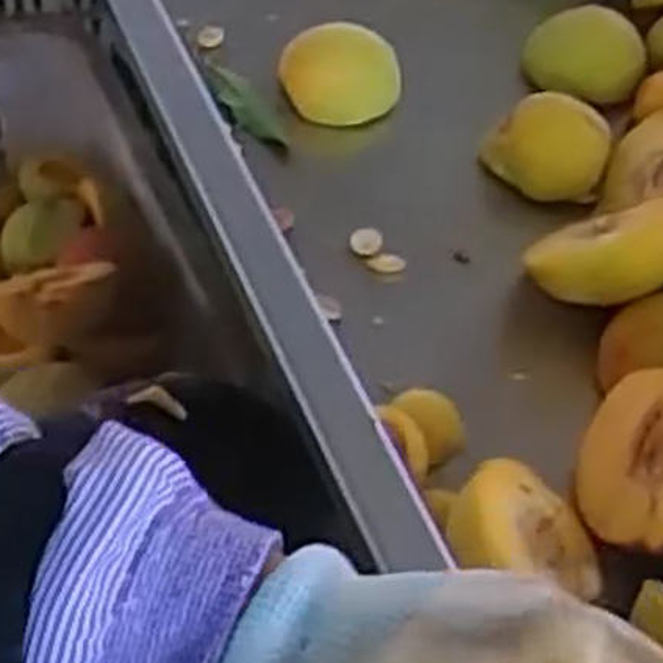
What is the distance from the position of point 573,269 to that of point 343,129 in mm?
139

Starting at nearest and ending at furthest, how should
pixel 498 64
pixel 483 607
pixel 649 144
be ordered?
pixel 483 607, pixel 649 144, pixel 498 64

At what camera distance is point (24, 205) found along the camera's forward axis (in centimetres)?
73.0

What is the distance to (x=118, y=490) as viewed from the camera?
0.889 ft

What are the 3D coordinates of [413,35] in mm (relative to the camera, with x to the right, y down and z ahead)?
(41, -148, 621)

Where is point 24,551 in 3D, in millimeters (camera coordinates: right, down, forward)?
(-64, 46, 261)

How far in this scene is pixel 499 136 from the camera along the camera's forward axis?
0.542 m

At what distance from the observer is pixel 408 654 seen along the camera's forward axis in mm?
246

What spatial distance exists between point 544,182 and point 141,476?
0.313 metres

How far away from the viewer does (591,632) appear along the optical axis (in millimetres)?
244

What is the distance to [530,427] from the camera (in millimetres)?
466

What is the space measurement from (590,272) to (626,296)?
17 millimetres

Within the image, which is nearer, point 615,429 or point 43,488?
point 43,488

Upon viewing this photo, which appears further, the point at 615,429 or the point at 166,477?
the point at 615,429

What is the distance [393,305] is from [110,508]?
0.244 meters

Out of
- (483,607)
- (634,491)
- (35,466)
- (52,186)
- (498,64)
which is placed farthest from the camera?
(52,186)

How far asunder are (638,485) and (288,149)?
22.3 cm

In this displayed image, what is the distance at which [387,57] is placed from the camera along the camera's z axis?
22.34 inches

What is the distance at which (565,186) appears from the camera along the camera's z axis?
1.775 ft

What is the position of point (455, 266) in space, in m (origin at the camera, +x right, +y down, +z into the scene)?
(0.051, -0.027, 0.517)

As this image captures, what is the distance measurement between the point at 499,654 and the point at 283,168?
0.342m

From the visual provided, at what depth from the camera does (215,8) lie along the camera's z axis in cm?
64.4

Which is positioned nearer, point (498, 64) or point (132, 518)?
point (132, 518)
